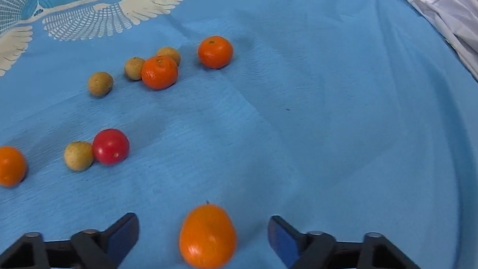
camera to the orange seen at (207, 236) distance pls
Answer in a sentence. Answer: The orange seen at (207, 236) is at a depth of 14.1 cm.
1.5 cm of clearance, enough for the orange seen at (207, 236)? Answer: nope
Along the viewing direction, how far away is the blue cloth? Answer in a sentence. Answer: Relative to the camera, the blue cloth sits at a depth of 21.8 cm.
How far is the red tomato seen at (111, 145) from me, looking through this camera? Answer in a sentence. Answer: From where the picture was taken, the red tomato seen at (111, 145) is about 19.7 cm away.
